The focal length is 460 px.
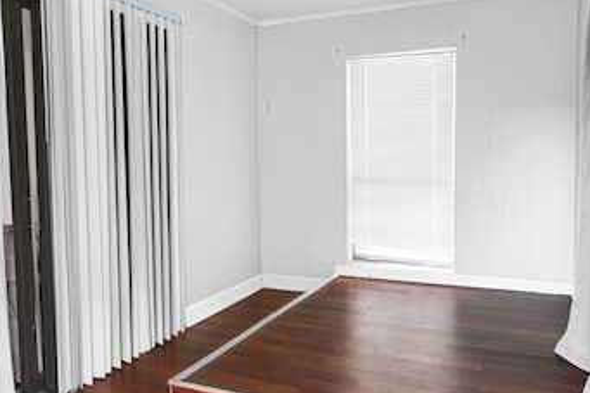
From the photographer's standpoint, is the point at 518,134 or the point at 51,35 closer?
the point at 51,35

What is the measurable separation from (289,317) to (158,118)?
1.72m

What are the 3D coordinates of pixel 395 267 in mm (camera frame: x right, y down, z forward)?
(949, 656, 4281)

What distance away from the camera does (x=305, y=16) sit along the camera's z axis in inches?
174

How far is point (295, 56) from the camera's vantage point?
4.53m

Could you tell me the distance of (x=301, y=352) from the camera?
283 centimetres

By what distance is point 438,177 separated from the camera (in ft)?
13.5

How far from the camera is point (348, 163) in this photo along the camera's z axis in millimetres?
4425

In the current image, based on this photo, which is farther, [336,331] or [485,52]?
[485,52]

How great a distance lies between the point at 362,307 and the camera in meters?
3.60

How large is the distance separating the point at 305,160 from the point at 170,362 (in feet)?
7.46

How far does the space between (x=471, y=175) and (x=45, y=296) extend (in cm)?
328

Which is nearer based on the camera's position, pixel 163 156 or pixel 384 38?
pixel 163 156

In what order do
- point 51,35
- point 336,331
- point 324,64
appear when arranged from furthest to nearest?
1. point 324,64
2. point 336,331
3. point 51,35

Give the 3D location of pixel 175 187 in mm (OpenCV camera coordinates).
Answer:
(-876, -70, 3487)

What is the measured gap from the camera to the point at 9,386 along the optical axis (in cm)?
259

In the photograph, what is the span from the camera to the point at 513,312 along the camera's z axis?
336cm

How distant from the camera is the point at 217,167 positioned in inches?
163

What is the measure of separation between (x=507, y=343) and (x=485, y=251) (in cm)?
124

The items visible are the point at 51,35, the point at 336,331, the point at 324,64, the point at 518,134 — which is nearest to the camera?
the point at 51,35

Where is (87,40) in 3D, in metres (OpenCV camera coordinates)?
(-1.21, -0.92, 2.75)

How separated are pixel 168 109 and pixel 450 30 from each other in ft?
8.09

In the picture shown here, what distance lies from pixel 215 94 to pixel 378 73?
1509 millimetres
